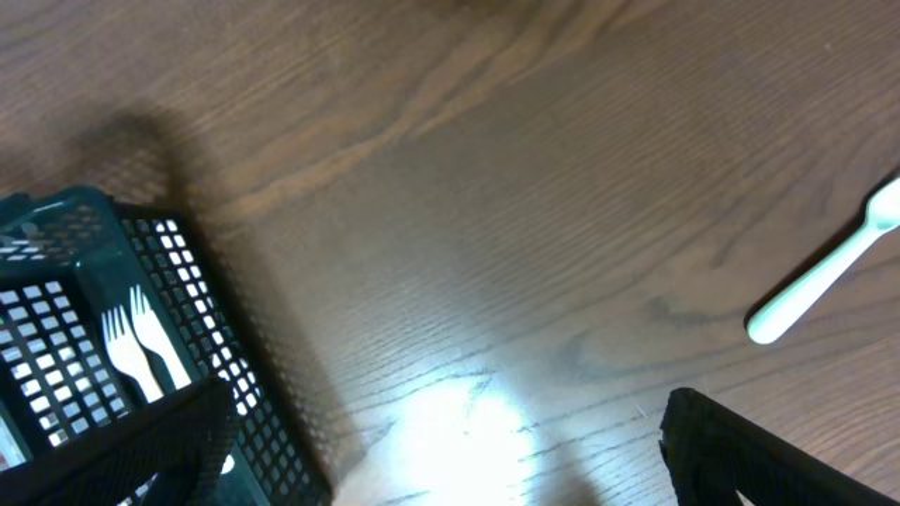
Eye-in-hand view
If the fork located at (x=123, y=349) were moved slightly leftward in the frame, would it get farther from the white spoon located at (x=785, y=308) in the image?
Options: no | yes

yes

A crop window is centered on the white spoon located at (x=785, y=308). To re-center it on the fork located at (x=123, y=349), which way should it slide, right or left?
Options: right | left

left

